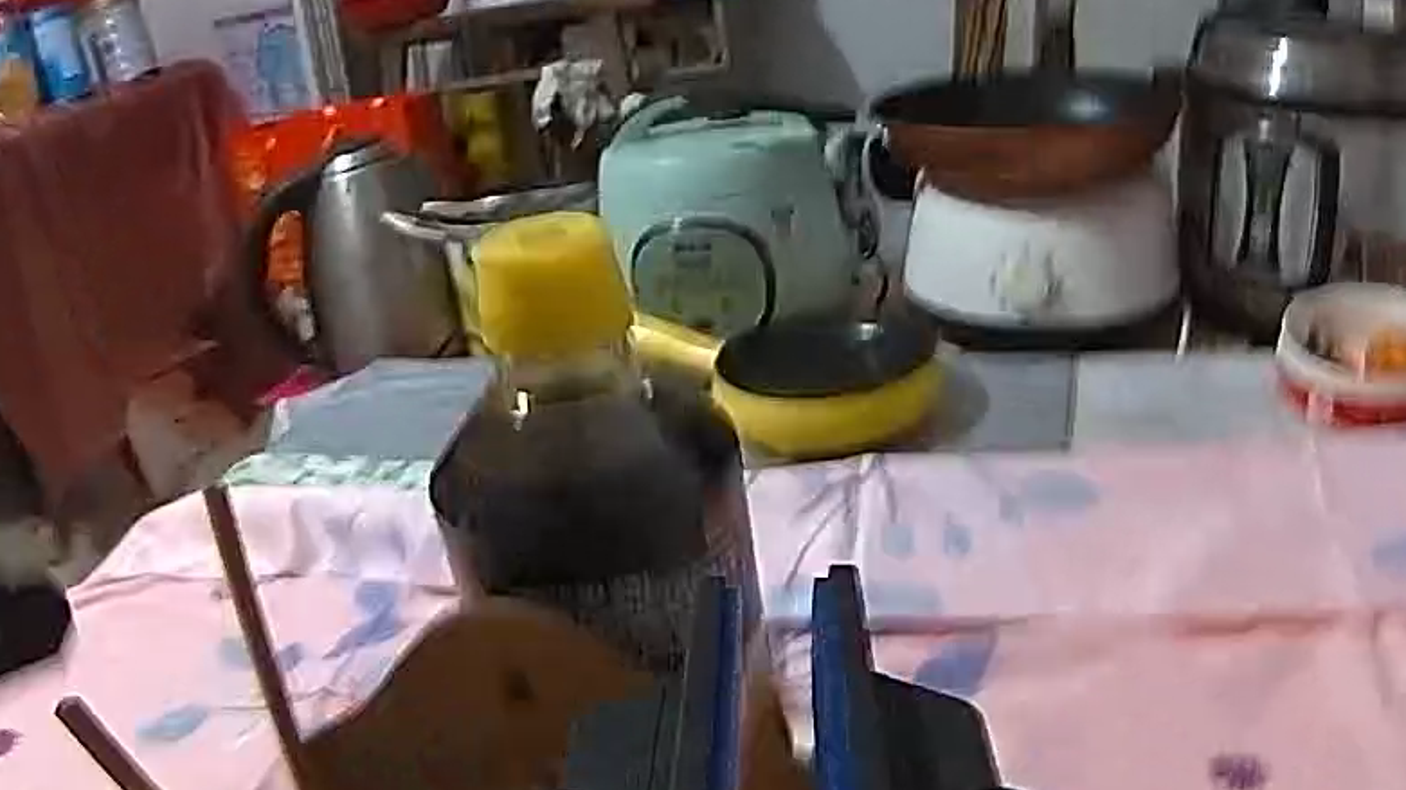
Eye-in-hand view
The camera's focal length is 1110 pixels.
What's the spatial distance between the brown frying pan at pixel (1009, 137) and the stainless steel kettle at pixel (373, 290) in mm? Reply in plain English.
Straight-line distance, the brown frying pan at pixel (1009, 137) to the stainless steel kettle at pixel (373, 290): 587 millimeters.
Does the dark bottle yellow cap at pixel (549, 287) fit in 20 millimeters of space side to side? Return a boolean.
False
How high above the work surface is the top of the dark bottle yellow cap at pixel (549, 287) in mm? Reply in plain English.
The top of the dark bottle yellow cap at pixel (549, 287) is 261 millimeters above the work surface.
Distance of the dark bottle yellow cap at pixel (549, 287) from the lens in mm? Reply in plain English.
Relative to the camera, the dark bottle yellow cap at pixel (549, 287) sits at a depth of 235 millimeters.
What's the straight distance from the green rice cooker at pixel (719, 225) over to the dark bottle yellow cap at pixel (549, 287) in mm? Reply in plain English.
Going straight from the green rice cooker at pixel (719, 225) to the dark bottle yellow cap at pixel (549, 287) covers 628 millimeters.
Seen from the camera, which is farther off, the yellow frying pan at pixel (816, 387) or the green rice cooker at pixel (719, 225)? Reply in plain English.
When the yellow frying pan at pixel (816, 387) and the green rice cooker at pixel (719, 225) are compared by camera distance, the farther is the green rice cooker.
